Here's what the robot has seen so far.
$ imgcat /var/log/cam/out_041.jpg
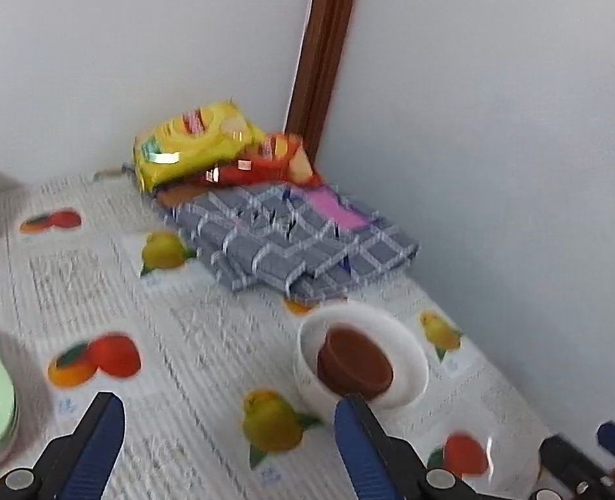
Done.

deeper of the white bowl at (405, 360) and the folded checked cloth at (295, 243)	The folded checked cloth.
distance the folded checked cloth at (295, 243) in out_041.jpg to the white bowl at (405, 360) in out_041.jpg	20 cm.
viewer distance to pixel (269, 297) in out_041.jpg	42 cm.
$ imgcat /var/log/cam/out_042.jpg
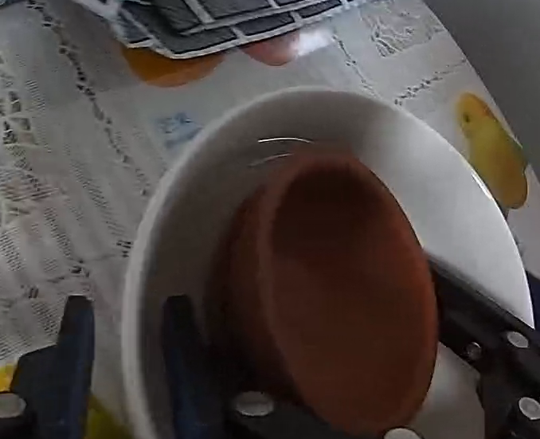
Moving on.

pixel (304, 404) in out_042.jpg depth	9 cm.
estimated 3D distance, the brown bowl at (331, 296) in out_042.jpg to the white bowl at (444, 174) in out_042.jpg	5 cm.
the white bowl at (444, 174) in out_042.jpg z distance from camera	14 cm.
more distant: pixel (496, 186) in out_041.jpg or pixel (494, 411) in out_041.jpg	Pixel (496, 186) in out_041.jpg.
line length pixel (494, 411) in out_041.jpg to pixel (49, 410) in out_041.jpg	44 cm.
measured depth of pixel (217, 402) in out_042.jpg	8 cm.
